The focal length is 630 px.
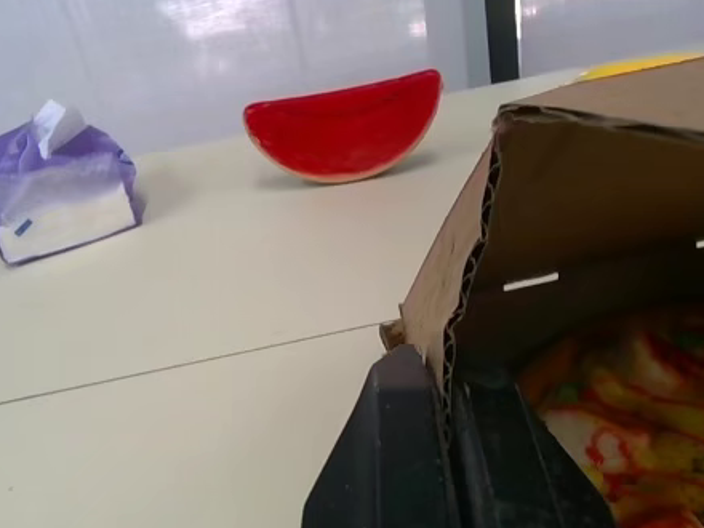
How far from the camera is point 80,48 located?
71.5 centimetres

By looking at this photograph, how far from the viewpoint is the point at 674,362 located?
8.23 inches

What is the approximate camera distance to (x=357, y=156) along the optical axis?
461mm

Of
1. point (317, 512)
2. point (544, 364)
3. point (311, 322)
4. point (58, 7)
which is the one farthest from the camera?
point (58, 7)

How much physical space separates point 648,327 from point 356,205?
24.9cm

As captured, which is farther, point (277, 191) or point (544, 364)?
point (277, 191)

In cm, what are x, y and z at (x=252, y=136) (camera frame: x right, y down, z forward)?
(-7.1, -9.0, 46.1)

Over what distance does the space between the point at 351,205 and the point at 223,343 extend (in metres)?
0.167

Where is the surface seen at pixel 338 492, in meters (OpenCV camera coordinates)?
(-0.001, 0.024, 0.064)

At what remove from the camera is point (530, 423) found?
69 millimetres

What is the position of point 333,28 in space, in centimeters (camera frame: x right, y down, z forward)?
(-2.1, -27.7, 76.3)

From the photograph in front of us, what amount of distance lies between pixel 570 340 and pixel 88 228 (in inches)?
13.70

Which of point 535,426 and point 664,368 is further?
point 664,368

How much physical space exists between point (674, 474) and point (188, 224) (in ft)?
1.178

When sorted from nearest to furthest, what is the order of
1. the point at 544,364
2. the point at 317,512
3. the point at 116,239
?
the point at 317,512
the point at 544,364
the point at 116,239

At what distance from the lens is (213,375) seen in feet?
0.920

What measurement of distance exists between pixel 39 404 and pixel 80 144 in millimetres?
231

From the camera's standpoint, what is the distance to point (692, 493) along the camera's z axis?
0.167 metres

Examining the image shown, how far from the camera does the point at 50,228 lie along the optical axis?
0.432 meters

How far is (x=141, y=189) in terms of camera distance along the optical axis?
0.549 metres

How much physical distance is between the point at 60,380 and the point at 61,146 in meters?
0.210

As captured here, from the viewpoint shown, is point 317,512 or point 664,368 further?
point 664,368

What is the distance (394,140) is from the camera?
0.458 metres
